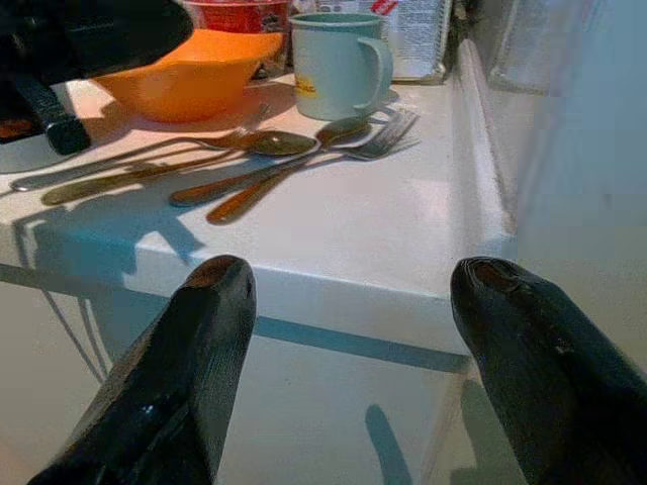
1. Give me the depth of the spot at [364, 442]. Measure in metres.
Looks like 0.282 meters.
2. Give me the depth of the spot at [373, 289]. Measure in metres.
Looks like 0.185 meters.
3. Give me the depth of the spot at [604, 384]. Measure in metres.
Looks like 0.058 meters.
4. Give me the depth of the spot at [380, 432]. Measure in metres.
Looks like 0.270 meters.
5. Give me the depth of the spot at [23, 17]. Measure in metres.
Looks like 0.149 meters.
6. Give me the depth of the spot at [311, 435]. Measure in metres.
Looks like 0.298 meters.
7. what depth is the spot at [7, 285] at
Measure in metres.
Looks like 0.290 meters.
8. What's the distance between the spot at [311, 435] and the spot at [604, 384]? Measure in metres.
My estimate is 0.274 meters.
